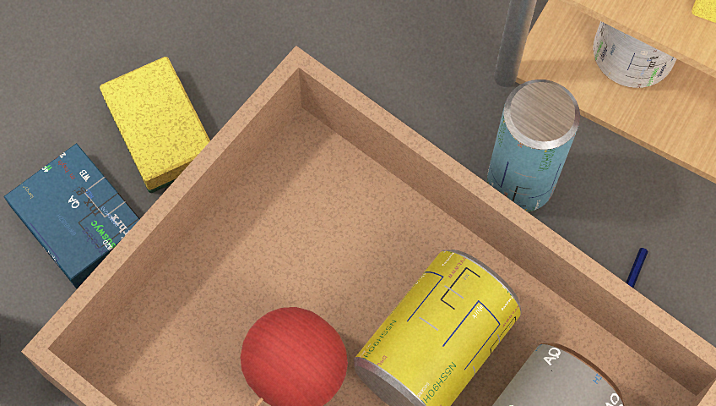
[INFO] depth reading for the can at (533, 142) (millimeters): 943
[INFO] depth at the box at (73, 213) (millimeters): 1038
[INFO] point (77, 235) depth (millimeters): 1032
